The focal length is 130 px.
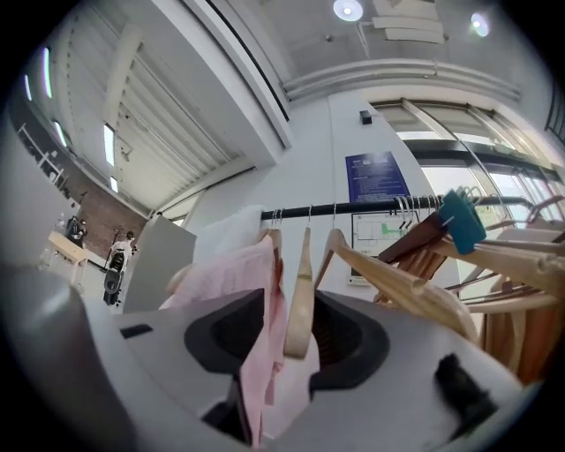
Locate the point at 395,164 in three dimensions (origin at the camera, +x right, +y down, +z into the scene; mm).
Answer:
(625, -339, 585)

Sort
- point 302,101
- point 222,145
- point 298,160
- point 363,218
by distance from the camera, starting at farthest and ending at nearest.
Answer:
point 302,101 > point 222,145 > point 298,160 > point 363,218

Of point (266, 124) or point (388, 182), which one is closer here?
point (388, 182)

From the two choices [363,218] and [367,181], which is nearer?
[363,218]

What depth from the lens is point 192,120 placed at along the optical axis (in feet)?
3.623

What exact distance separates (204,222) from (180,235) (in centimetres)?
47.1

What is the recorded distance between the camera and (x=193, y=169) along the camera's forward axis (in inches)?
71.01

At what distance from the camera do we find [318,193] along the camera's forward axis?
0.749m

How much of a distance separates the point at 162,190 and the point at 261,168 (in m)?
2.889

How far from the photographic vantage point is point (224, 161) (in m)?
1.612

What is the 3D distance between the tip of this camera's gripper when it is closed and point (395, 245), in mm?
259

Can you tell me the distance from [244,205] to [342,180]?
2.520ft

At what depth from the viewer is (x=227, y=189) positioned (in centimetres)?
143.6

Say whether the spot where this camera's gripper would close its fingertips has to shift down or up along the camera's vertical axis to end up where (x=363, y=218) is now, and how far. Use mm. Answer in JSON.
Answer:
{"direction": "up", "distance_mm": 80}

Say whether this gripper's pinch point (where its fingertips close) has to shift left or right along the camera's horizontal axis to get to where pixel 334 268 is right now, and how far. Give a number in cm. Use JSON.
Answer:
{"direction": "right", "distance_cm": 20.3}

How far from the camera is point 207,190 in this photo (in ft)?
5.943

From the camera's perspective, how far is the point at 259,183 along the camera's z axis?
3.778 feet

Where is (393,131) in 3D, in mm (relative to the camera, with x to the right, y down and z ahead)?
(846, -726, 729)

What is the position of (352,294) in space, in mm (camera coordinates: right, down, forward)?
(245, 249, 415)

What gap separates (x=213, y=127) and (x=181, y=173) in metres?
1.246

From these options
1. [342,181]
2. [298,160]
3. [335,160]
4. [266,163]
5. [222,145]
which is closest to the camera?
[342,181]

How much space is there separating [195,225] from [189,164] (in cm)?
109.1

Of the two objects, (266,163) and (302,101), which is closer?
(266,163)

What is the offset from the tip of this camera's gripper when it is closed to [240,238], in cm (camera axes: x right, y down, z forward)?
(-9.7, -1.9, 20.2)

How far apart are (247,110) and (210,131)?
2.295 feet

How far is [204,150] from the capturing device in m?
1.473

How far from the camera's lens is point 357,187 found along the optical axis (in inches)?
24.75
